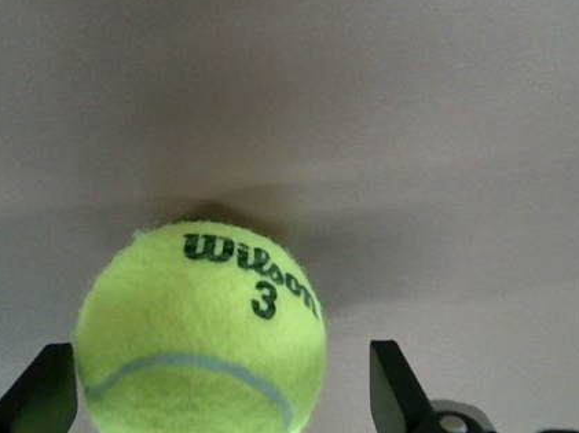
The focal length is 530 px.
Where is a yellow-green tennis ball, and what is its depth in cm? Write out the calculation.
Position in the image: (201, 336)
Edges: (74, 352), (325, 352)
Apparent size = 325 - 74 = 251 px
Actual size: about 6.4 cm
Distance = focal length * actual size / apparent size = 530 * 6.4 / 251 = 13.5 cm
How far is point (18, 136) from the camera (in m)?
0.15
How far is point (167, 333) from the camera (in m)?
0.12
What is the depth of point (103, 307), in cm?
13.3
